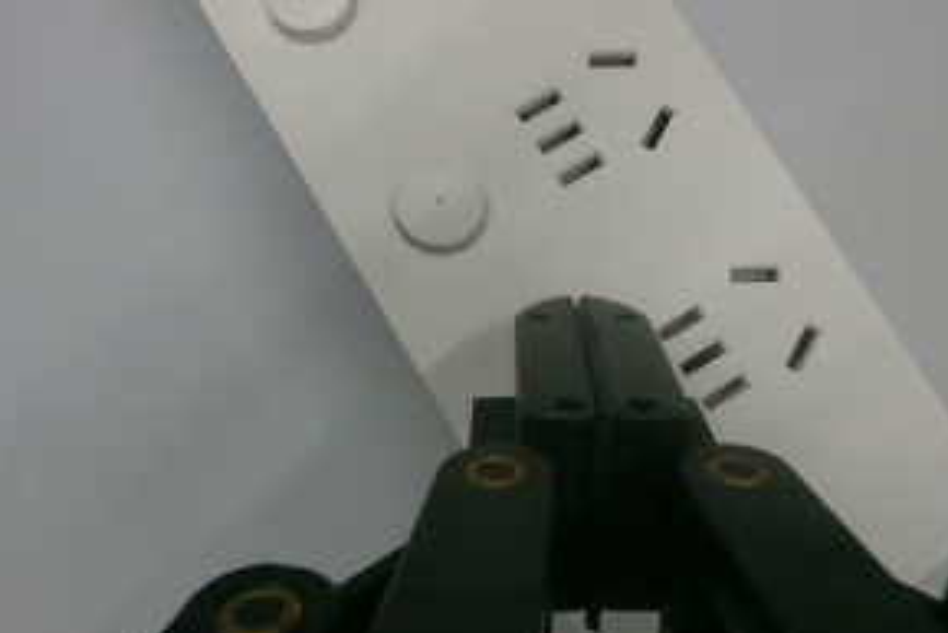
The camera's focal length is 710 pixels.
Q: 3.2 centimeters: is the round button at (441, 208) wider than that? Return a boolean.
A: False
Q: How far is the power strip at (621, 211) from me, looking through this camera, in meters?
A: 0.114 meters
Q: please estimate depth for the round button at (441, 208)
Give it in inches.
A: 4.4 inches
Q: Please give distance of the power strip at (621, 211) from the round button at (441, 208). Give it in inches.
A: 1.1 inches
